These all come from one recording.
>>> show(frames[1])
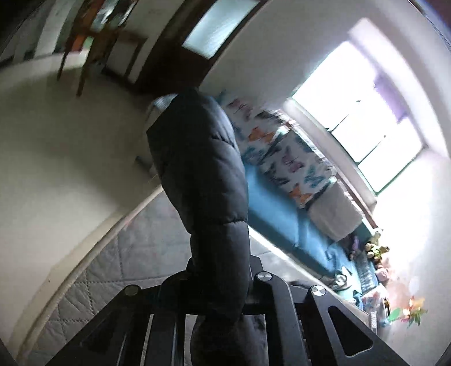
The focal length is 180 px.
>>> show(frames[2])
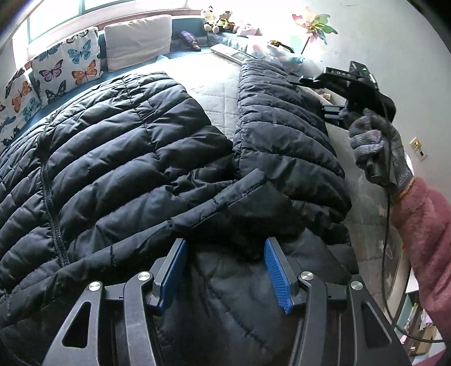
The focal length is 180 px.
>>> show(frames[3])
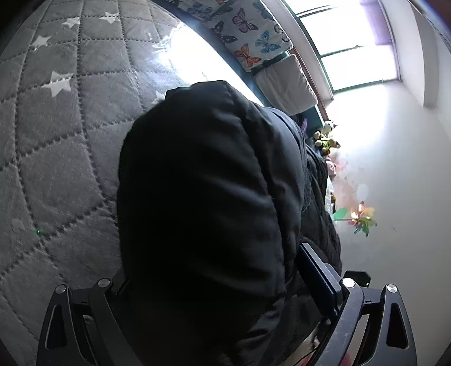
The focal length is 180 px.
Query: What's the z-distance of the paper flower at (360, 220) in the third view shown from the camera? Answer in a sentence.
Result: The paper flower at (360, 220) in the third view shown is at a depth of 4.5 feet.
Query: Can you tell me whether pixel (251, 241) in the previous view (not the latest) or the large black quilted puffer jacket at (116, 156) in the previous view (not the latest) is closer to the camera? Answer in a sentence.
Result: From the camera's viewpoint, the closer of pixel (251, 241) in the previous view (not the latest) and the large black quilted puffer jacket at (116, 156) in the previous view (not the latest) is pixel (251, 241) in the previous view (not the latest).
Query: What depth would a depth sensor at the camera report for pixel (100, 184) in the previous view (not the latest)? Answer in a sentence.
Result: The camera sees pixel (100, 184) in the previous view (not the latest) at a depth of 0.4 feet.
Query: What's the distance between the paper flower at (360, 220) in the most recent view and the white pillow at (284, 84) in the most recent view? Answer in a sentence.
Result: From the paper flower at (360, 220) in the most recent view to the white pillow at (284, 84) in the most recent view it is 4.9 feet.
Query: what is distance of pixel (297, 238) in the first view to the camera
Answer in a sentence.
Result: The distance between the lens and pixel (297, 238) in the first view is 4.0 feet.
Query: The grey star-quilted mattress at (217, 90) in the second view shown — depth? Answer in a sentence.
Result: The depth of the grey star-quilted mattress at (217, 90) in the second view shown is 1.0 feet.
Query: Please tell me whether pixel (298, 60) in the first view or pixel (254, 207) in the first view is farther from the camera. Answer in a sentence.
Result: Between pixel (298, 60) in the first view and pixel (254, 207) in the first view, the greater distance from the camera belongs to pixel (298, 60) in the first view.
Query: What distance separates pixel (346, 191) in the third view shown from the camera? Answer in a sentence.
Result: The distance between the camera and pixel (346, 191) in the third view shown comes out to 5.5 feet.
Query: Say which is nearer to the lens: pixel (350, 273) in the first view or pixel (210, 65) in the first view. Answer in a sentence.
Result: Checking pixel (350, 273) in the first view against pixel (210, 65) in the first view, the one with less depth is pixel (350, 273) in the first view.
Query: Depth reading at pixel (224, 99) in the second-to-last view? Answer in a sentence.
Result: Pixel (224, 99) in the second-to-last view is at a depth of 0.9 feet.
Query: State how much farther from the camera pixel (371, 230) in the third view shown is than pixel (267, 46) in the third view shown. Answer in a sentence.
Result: How much farther pixel (371, 230) in the third view shown is than pixel (267, 46) in the third view shown from the camera: 0.7 feet.
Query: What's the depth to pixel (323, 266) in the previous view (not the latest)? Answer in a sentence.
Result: Seen from the camera, pixel (323, 266) in the previous view (not the latest) lies at a depth of 0.3 feet.
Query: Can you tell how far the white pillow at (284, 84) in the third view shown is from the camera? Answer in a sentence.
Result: As far as I can tell, the white pillow at (284, 84) in the third view shown is 4.6 feet from the camera.
